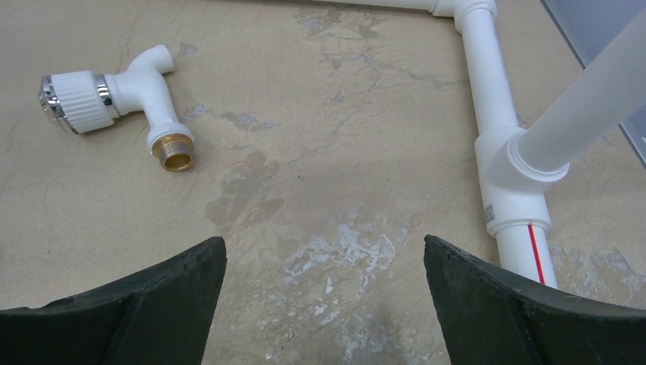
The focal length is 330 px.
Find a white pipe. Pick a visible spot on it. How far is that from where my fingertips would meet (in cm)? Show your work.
Where the fingertips would meet: at (324, 245), depth ~ 14.8 cm
White pipe: at (604, 96), depth ~ 13.0 cm
Ahead = object depth - fingertip depth = 13.0 - 14.8 = -1.8 cm
Right of the fingertips ~ 11.2 cm
Down from the fingertips ~ -6.2 cm
Distance = sqrt(ahead**2 + right**2 + down**2) = sqrt((-1.8)**2 + 11.2**2 + (-6.2)**2) = 12.9 cm
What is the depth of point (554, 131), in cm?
15.4
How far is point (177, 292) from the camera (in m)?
0.10
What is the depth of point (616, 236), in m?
0.21
